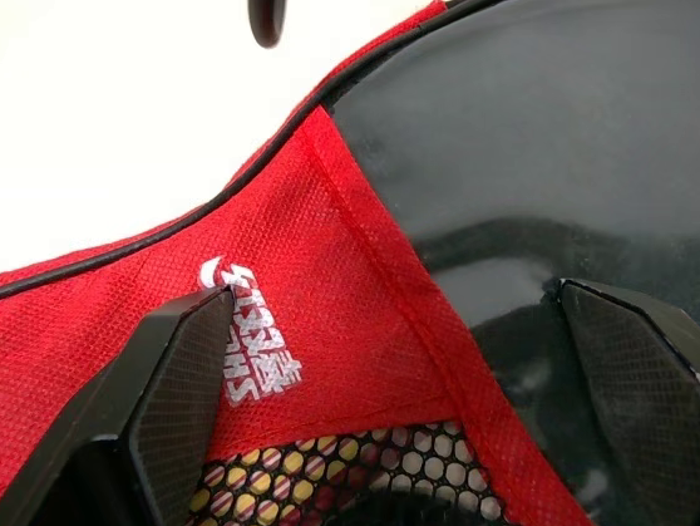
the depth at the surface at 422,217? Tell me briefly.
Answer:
112 mm, roughly.
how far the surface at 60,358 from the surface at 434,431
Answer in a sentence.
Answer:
I'd say 74 mm.
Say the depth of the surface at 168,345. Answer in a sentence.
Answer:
The camera is 71 mm from the surface at 168,345.
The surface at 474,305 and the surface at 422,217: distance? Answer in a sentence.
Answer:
I'd say 23 mm.
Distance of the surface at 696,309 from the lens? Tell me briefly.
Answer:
Looks like 101 mm.
